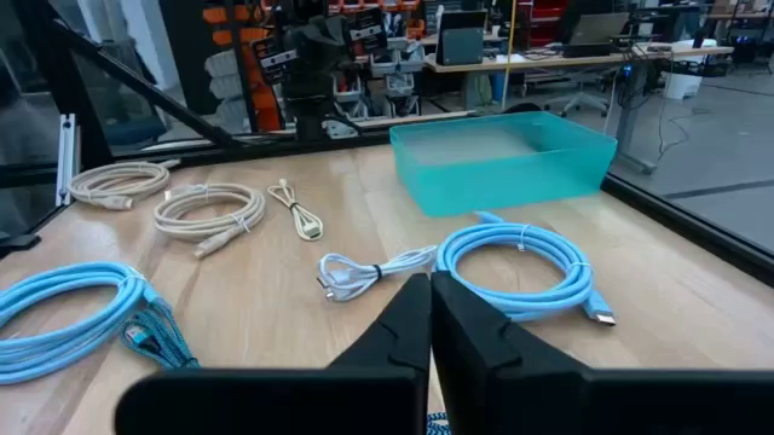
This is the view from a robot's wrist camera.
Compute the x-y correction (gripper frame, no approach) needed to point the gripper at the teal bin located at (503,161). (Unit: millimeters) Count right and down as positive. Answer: [119, 37]
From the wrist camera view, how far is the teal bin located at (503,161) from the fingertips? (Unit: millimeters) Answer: 364
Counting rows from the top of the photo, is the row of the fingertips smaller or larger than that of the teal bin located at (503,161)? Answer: larger
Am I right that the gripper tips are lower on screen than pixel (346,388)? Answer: no
